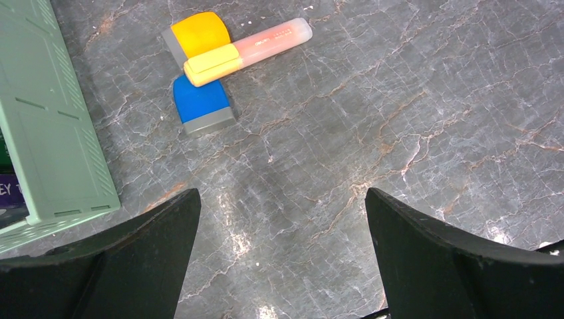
> From the wrist camera's view, which side of the blue eraser faces away from the gripper: left or right?
(A) right
(B) left
B
> In a Cartesian frame with y pointing up over the image, would subtracting the y of the blue eraser from the y of the yellow block at (200, 32) give a positive or negative number?
(A) positive
(B) negative
A
